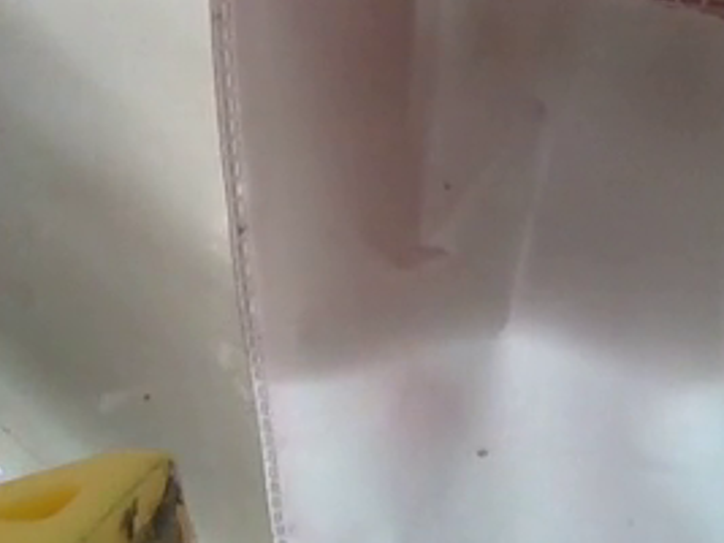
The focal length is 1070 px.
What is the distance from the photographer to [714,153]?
8.6 cm

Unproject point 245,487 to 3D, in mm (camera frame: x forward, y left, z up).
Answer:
(195, 19, -36)

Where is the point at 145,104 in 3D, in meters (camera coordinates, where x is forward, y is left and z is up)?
(0.162, 0.032, 0.025)

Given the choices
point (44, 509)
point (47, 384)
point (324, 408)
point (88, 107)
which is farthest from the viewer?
point (47, 384)

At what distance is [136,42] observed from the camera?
0.156m

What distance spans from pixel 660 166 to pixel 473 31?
0.067 feet

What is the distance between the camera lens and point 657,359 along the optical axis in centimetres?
10.0

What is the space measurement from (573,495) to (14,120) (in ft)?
0.414

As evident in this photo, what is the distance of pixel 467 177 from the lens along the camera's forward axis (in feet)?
0.327

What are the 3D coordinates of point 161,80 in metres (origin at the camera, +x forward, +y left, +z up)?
(0.155, 0.028, 0.027)

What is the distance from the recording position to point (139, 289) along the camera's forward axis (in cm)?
19.0

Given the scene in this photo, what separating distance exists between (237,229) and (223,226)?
54mm

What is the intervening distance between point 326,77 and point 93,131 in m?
0.087

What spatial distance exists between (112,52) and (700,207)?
0.101 m

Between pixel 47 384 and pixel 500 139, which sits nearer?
pixel 500 139

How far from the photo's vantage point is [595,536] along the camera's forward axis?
0.115 m

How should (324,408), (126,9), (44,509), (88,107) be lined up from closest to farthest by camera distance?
1. (44,509)
2. (324,408)
3. (126,9)
4. (88,107)

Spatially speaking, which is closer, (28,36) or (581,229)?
(581,229)

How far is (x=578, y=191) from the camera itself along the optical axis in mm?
95

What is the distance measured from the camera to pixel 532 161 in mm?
96

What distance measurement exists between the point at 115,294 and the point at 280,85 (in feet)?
0.350

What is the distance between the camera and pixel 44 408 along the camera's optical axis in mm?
249

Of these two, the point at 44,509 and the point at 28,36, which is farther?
the point at 28,36
